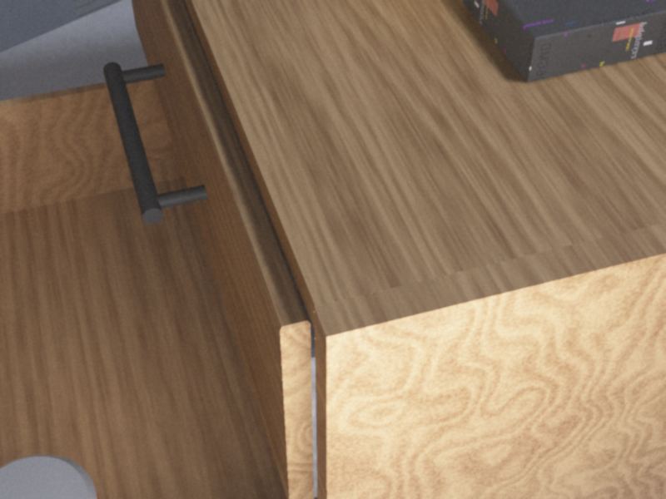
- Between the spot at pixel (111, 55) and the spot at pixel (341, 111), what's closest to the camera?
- the spot at pixel (341, 111)
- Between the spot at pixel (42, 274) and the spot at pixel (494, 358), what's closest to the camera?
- the spot at pixel (494, 358)
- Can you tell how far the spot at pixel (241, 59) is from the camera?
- 46.6 cm
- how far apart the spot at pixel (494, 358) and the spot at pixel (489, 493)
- 11.1 cm
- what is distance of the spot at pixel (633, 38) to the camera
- 45.6 cm
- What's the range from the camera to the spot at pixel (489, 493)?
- 47.4 cm
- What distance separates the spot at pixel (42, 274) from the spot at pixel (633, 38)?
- 49.8 cm
